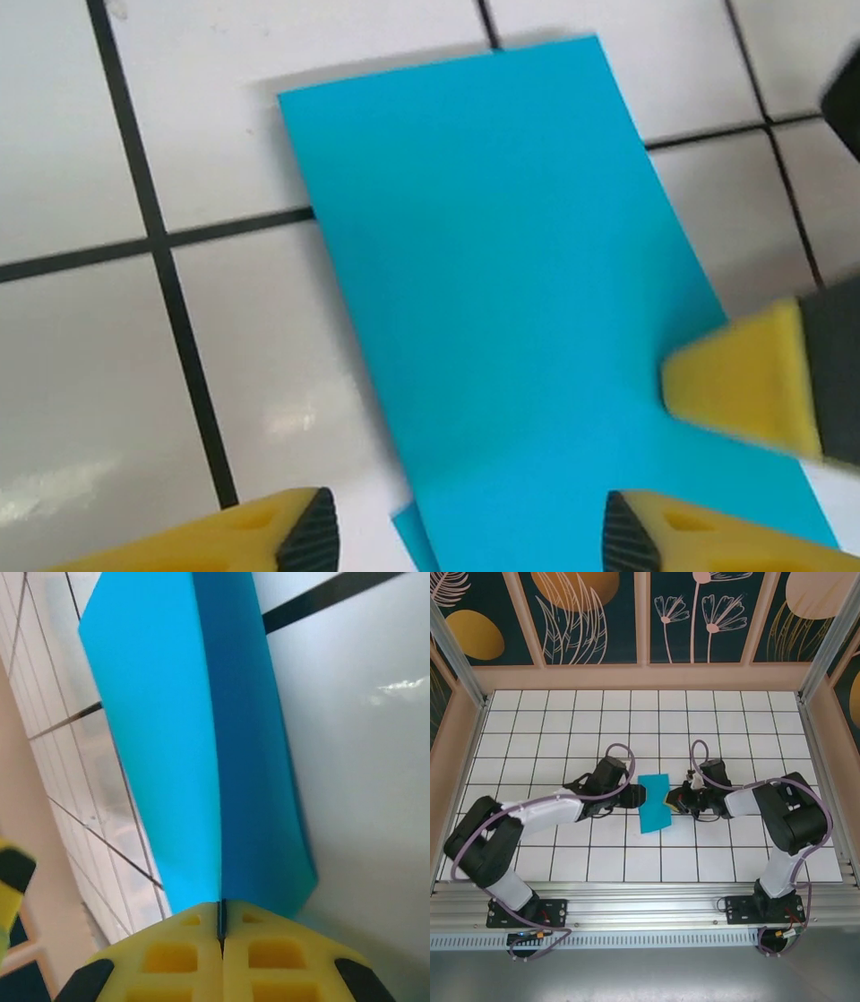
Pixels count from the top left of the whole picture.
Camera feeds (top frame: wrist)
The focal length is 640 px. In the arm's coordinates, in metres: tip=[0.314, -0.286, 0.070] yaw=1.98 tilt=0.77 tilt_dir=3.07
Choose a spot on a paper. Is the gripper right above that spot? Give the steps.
Paper: pixel (498, 300)
Where the gripper would land: (360, 480)
Offset right in the picture ≈ 0.032 m
Offset up in the picture ≈ 0.045 m
Picture right, in the arm's axes = (cos(yaw), sin(yaw)) = (cos(1.98), sin(1.98)) = (-0.398, 0.917)
Picture up, in the arm's axes = (-sin(yaw), cos(yaw)) = (-0.917, -0.398)
Move = offset right × picture right + offset up × picture up = 0.032 × (-0.398, 0.917) + 0.045 × (-0.917, -0.398) = (-0.054, 0.011) m
Goal = tip + move = (0.314, -0.286) + (-0.054, 0.011) = (0.260, -0.275) m
Length of the move = √((-0.054)² + 0.011²) = 0.055 m
Lined up (within 0.02 m)? 0.055 ≥ 0.02, so no
